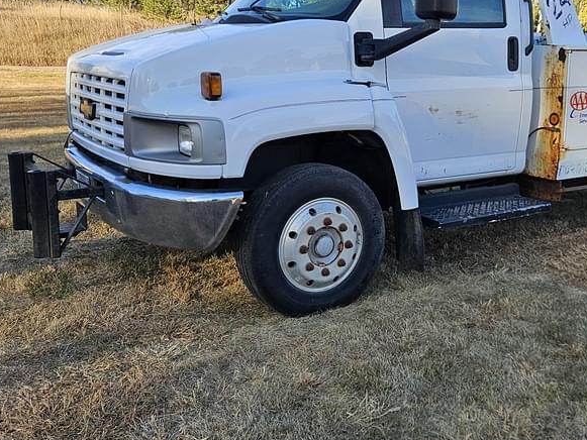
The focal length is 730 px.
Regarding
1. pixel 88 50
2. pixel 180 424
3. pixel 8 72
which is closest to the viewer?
pixel 180 424

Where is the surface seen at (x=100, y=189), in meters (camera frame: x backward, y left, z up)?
(-4.29, 1.08, 0.18)

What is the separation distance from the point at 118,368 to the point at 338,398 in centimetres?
110

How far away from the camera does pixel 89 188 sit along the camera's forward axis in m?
4.35

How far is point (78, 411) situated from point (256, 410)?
0.75 metres

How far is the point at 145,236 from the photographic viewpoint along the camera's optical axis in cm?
405

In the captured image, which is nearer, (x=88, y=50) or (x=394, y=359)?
(x=394, y=359)

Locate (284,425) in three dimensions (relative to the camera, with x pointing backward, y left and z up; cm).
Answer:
(-312, 3, -86)

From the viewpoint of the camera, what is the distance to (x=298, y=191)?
406 centimetres

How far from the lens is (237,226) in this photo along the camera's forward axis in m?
4.23

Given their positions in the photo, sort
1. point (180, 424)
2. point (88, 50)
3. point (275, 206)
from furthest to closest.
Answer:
point (88, 50), point (275, 206), point (180, 424)

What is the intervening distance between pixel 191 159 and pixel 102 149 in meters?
0.86

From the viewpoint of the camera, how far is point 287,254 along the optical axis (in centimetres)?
415

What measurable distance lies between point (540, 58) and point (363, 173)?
153 centimetres

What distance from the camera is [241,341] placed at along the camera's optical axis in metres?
3.96

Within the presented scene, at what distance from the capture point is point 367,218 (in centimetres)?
428

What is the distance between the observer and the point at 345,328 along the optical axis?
4025mm

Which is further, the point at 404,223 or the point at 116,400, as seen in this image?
the point at 404,223

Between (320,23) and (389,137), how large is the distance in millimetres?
771

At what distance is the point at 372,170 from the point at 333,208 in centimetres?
58

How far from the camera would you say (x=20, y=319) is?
4.30m

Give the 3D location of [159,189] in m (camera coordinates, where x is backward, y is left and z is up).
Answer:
(-3.98, 0.70, 0.17)

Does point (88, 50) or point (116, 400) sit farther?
point (88, 50)
